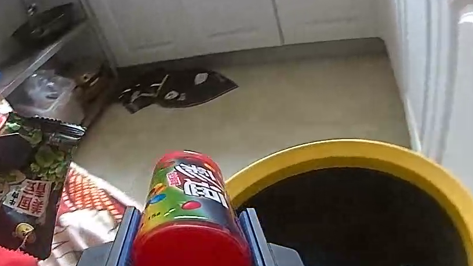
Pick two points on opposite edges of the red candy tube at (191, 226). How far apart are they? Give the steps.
Actual size ~ 3.1 cm
Edges: (143, 213), (245, 242)
Apparent size = sqrt((245 - 143)**2 + (242 - 213)**2) = 106 px
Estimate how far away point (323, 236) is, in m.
0.372
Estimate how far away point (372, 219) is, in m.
0.333
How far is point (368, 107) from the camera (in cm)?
111.6
